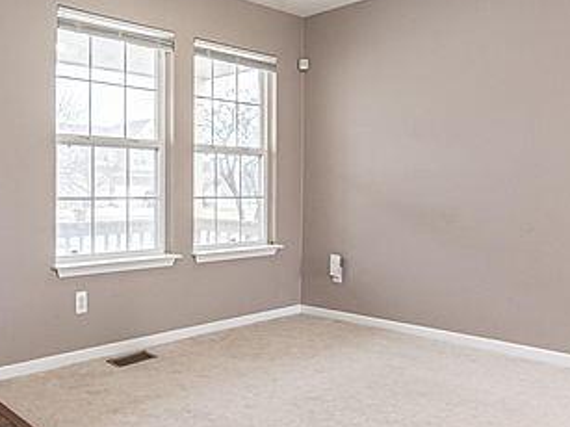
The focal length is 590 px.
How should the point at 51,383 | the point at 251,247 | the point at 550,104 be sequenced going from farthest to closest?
1. the point at 251,247
2. the point at 550,104
3. the point at 51,383

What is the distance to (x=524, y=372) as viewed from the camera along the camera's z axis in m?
3.69

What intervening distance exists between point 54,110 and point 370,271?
2.64 m

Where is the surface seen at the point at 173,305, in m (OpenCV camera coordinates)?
(-0.79, 0.63, 4.14)

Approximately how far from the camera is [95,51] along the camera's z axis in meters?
3.69

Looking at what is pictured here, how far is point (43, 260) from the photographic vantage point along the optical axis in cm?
341

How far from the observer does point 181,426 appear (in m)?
2.69

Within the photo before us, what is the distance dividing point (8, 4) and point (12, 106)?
577 mm

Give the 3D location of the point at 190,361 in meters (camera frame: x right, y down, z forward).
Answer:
(-0.60, 0.90, 3.68)

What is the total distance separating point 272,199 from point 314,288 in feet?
2.79

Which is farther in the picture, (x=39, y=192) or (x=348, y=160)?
(x=348, y=160)

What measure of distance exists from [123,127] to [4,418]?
193 centimetres

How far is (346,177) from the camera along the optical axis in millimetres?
4855

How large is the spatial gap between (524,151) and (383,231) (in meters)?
1.18

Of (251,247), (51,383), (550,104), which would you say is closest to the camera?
(51,383)

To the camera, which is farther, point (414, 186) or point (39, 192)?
point (414, 186)

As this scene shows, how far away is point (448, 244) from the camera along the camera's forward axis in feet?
14.1

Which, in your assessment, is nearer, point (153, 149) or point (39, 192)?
point (39, 192)

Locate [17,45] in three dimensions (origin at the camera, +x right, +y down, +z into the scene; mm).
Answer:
(-1531, -962, 3222)

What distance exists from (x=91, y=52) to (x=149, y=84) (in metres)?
0.48

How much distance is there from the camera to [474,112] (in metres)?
4.16

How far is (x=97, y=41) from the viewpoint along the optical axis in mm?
3687

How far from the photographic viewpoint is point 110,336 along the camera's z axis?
3.77 metres
